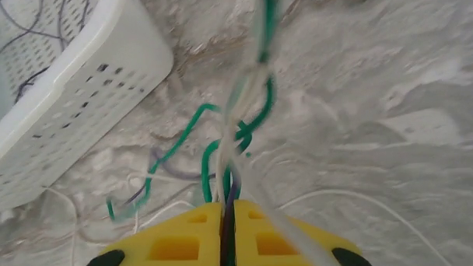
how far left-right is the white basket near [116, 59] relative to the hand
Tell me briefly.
0.063 m to the left, roughly.
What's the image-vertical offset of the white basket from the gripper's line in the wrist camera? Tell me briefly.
Around 0.020 m up, I think.
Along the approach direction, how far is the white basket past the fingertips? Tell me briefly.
Approx. 0.098 m.
